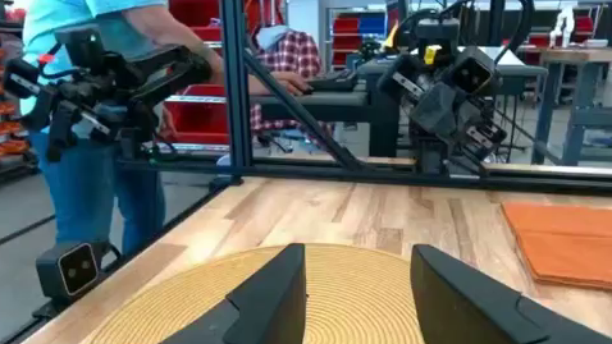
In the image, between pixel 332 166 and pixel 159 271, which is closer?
pixel 159 271

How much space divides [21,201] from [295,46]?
2.00m

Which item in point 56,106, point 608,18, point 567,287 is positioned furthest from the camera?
point 608,18

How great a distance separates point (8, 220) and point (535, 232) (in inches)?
107.32

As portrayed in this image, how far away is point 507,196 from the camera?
0.64 m

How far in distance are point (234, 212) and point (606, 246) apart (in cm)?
48.1

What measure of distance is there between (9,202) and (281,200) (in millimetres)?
2720

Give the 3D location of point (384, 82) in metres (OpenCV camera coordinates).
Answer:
(0.106, -0.119, 0.556)

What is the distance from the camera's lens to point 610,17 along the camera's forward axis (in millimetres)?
3067

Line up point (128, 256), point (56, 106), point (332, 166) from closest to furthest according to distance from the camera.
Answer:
1. point (128, 256)
2. point (56, 106)
3. point (332, 166)

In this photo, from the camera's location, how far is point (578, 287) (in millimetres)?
400

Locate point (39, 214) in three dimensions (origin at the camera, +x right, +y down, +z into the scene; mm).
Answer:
(-1567, 251, 2474)

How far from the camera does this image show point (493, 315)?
0.213 ft

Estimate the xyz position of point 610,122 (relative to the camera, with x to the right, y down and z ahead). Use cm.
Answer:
(163.8, -27.0, 215.4)

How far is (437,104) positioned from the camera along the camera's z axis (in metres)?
0.52

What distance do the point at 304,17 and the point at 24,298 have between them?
10.931 feet

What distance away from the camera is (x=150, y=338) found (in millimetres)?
346

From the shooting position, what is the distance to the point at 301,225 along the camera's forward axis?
552 mm

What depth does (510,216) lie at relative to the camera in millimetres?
555

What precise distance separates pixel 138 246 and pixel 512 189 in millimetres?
571

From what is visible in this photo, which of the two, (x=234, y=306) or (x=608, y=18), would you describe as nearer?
(x=234, y=306)

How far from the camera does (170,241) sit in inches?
20.50

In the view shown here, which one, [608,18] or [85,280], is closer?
[85,280]
